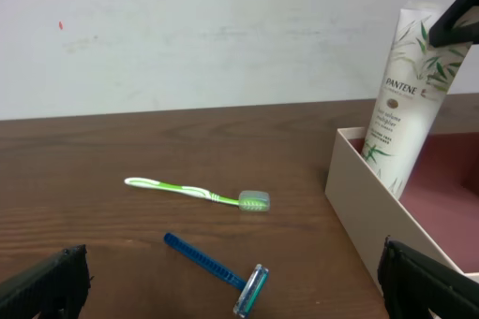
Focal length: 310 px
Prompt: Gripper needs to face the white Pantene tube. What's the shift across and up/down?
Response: Right: 159 mm, then up: 26 mm

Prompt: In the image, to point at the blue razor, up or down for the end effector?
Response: Down

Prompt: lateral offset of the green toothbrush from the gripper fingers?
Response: Right: 31 mm

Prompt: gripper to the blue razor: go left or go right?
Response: Right

